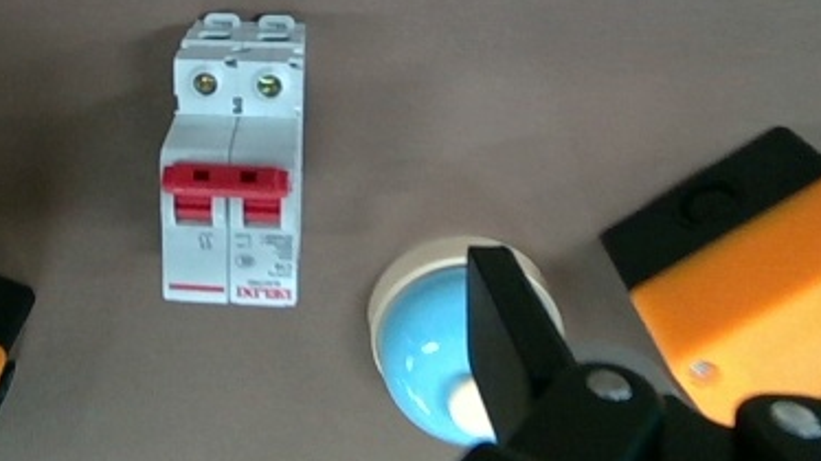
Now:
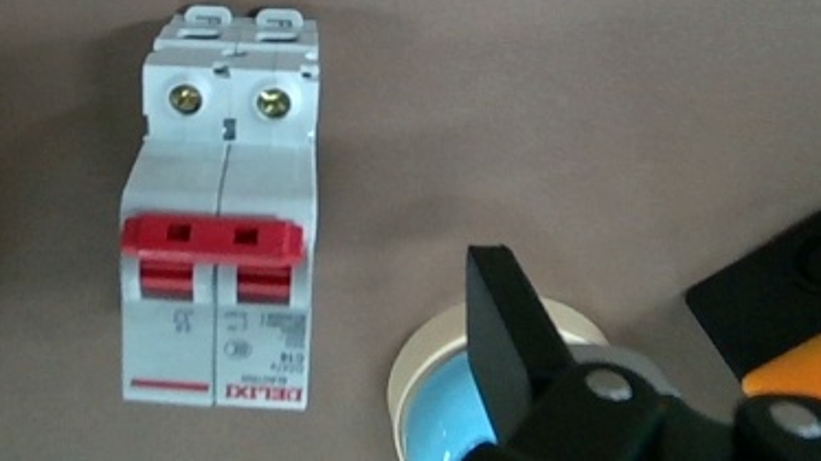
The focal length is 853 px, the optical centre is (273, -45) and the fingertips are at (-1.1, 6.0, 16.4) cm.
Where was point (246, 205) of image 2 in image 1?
[249, 156]
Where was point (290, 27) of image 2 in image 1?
[284, 29]
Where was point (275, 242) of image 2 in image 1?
[269, 181]
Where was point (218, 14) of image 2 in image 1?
[229, 19]
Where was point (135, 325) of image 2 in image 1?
[171, 244]
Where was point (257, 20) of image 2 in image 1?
[259, 24]
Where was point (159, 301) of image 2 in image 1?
[188, 226]
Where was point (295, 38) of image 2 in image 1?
[287, 37]
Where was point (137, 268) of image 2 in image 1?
[172, 202]
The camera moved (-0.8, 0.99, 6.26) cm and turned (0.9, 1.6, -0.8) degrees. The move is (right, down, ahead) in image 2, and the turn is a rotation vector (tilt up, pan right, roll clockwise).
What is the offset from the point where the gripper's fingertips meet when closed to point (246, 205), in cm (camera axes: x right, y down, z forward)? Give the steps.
In image 1: (249, 156)
Lens distortion: small
Without the rotation = (249, 156) rotated by (-0.9, -1.6, 0.8) degrees = (222, 170)
Parallax in y = 170 - 205 = -35 px
Pixels from centre = 170 - (-45) = 215 px
Depth = (focal length * move down - pixels from centre * move ahead) / parallax = (853 * 0.99 - 215 * 6.26) / (-35) = (844.47 - 1345.9) / (-35) = -501.43 / (-35) = 14.3 cm
Right of the camera = (x - centre x) * depth / focal length = (246 - 273) * 14.3 / 853 = -0.5 cm
Down from the camera = (y - centre y) * depth / focal length = (205 - (-45)) * 14.3 / 853 = 4.2 cm
From the fingertips = (right, down, depth) - fingertips = (-0.5, 4.2, 14.3) - (-1.1, 6.0, 16.4) = (0.6, -1.8, -2.1) cm
Between the fingers? no
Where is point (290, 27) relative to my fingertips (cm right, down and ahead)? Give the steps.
In image 1: (284, 29)
Lens distortion: small
Without the rotation = (284, 29) rotated by (-0.9, -1.6, 0.8) degrees = (259, 43)
Parallax in x = 259 - 290 = -31 px
Pixels from centre = 259 - 273 = -14 px
Depth = (focal length * move right - pixels from centre * move ahead) / parallax = (853 * (-0.8) - (-14) * 6.26) / (-31) = (-682.4 - (-87.64)) / (-31) = -594.76 / (-31) = 19.2 cm
Right of the camera = (x - centre x) * depth / focal length = (290 - 273) * 19.2 / 853 = 0.4 cm
Down from the camera = (y - centre y) * depth / focal length = (27 - (-45)) * 19.2 / 853 = 1.6 cm
From the fingertips = (right, down, depth) - fingertips = (0.4, 1.6, 19.2) - (-1.1, 6.0, 16.4) = (1.5, -4.4, 2.8) cm
Between the fingers? no
